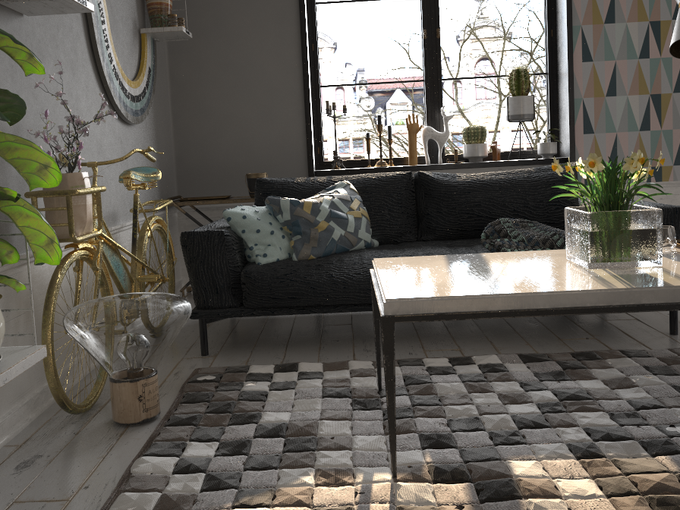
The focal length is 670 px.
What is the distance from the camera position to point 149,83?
3.98 m

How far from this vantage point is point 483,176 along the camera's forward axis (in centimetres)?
362

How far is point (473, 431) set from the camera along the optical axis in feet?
7.00

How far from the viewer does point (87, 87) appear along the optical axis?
3.09 metres

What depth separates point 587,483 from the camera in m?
1.78

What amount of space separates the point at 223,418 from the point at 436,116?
312 centimetres

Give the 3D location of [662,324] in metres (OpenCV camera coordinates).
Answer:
(1.54, 0.33, 3.30)

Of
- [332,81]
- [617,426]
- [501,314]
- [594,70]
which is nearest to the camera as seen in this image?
[501,314]

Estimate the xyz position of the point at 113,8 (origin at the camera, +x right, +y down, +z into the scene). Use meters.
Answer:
(-1.21, -1.32, 3.48)

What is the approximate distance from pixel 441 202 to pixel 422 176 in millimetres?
176

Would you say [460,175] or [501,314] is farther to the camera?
[460,175]

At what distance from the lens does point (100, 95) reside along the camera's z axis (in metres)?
2.64

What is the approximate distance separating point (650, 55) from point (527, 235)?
7.24 feet

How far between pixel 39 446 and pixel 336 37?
112 feet

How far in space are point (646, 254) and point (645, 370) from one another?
0.77 metres

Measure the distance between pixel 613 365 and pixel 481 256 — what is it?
0.78 metres

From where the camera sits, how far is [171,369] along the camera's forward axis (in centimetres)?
295

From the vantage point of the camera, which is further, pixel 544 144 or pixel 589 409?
pixel 544 144

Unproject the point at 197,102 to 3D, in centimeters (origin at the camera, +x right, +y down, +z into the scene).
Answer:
(-99, -106, 458)

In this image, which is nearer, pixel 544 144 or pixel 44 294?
pixel 44 294

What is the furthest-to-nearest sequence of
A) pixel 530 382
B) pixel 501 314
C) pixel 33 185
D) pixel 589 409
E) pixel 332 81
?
pixel 332 81 > pixel 530 382 > pixel 589 409 > pixel 33 185 > pixel 501 314

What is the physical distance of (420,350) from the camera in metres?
3.06

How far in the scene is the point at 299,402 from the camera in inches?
95.7
